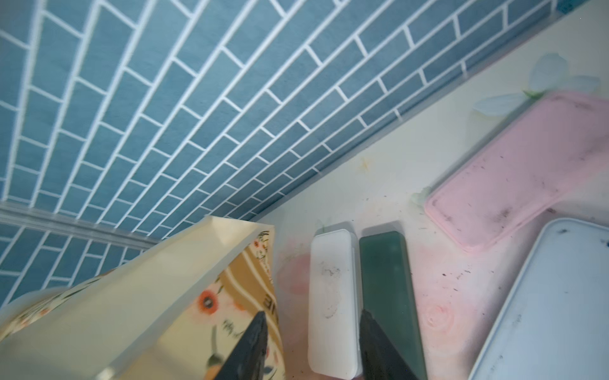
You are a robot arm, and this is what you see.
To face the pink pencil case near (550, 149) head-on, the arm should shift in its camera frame up.
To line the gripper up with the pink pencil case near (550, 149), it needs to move 0.271 metres right.
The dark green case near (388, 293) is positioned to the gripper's right.
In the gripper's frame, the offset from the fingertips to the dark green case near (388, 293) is 0.111 metres right, 0.158 metres down and 0.147 metres forward.
